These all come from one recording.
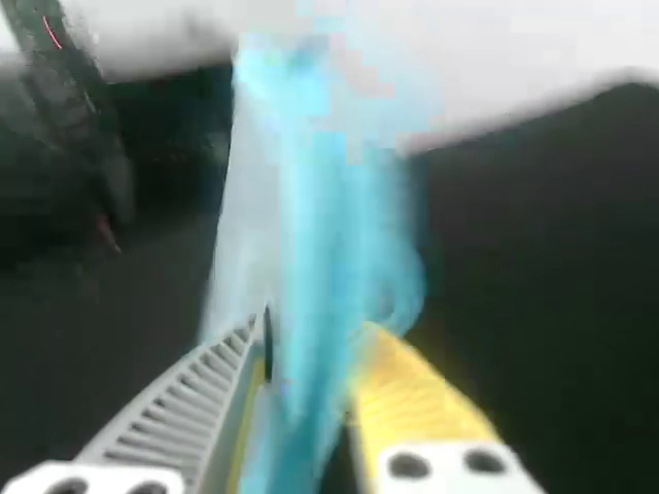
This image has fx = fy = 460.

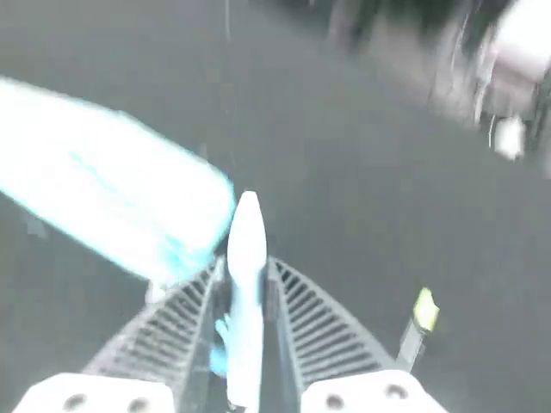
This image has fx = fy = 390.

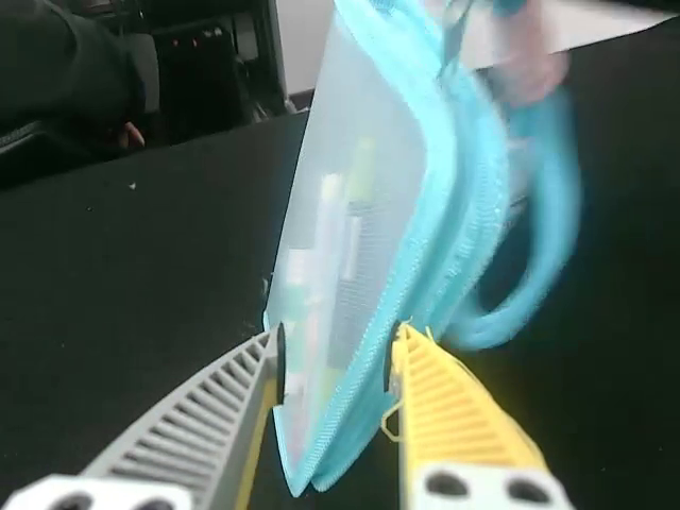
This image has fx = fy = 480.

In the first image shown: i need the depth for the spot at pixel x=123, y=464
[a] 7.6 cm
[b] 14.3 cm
a
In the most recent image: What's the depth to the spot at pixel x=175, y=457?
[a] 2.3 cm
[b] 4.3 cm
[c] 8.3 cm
c
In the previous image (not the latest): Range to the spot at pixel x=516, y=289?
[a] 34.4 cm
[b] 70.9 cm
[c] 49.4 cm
a
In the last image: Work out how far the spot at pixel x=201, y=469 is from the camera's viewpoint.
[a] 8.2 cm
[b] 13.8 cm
a
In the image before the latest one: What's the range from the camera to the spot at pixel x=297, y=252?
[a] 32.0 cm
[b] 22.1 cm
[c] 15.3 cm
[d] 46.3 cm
a
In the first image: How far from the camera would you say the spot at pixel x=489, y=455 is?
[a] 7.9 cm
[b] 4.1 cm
a
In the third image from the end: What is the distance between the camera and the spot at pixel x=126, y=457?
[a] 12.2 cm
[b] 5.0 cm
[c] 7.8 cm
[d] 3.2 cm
c
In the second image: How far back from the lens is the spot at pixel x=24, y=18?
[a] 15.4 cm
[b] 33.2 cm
b
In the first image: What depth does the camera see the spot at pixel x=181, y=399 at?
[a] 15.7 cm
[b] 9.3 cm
b
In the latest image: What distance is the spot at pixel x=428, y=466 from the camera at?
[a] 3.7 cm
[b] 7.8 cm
b
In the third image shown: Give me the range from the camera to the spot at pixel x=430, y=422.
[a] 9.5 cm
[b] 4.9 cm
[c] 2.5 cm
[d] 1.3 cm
a
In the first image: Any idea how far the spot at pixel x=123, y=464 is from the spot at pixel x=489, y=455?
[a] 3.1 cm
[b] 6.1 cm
b
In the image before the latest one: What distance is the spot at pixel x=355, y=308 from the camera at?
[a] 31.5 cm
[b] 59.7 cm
a
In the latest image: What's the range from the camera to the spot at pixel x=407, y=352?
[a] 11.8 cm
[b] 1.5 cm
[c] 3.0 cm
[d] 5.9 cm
a
